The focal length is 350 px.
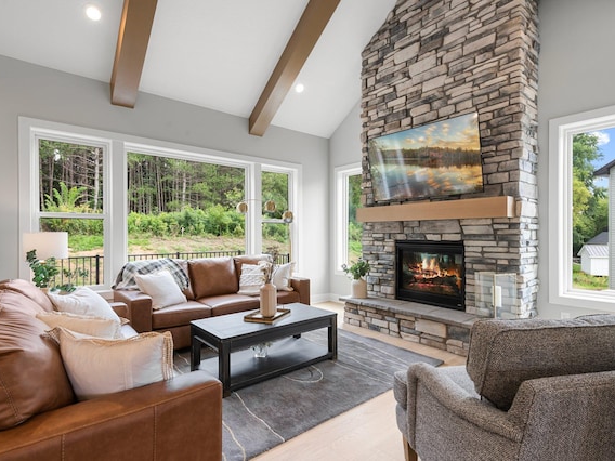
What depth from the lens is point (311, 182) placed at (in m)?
5.97

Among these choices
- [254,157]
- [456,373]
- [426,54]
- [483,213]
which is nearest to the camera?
[456,373]

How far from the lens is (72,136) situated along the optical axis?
3990 mm

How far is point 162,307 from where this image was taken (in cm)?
358

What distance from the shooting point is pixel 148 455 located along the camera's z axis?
116 cm

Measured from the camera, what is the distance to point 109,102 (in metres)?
4.14

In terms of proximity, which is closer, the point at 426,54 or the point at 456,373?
the point at 456,373

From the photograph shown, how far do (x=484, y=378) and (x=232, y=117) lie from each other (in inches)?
188

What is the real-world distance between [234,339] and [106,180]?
2.83m

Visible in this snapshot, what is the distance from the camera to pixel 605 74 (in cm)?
316

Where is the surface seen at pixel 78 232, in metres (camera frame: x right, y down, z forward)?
(-2.60, 0.02, 4.10)

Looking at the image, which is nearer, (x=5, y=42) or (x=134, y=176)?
(x=5, y=42)

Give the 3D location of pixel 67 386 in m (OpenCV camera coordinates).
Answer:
(-0.83, 0.54, 1.25)

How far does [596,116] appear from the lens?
3200 mm

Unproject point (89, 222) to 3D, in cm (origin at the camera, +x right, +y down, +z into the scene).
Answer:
(-251, -9, 416)

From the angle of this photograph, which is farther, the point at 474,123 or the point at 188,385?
the point at 474,123

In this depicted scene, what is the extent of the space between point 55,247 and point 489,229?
4.15 m

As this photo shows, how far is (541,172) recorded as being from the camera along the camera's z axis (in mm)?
3556

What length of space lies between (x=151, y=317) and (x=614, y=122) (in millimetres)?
4701

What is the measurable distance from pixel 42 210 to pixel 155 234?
1187mm

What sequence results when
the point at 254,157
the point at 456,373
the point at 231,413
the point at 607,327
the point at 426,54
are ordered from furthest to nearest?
the point at 254,157, the point at 426,54, the point at 231,413, the point at 456,373, the point at 607,327

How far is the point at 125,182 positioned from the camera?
4.33 meters

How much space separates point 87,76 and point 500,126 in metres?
4.44
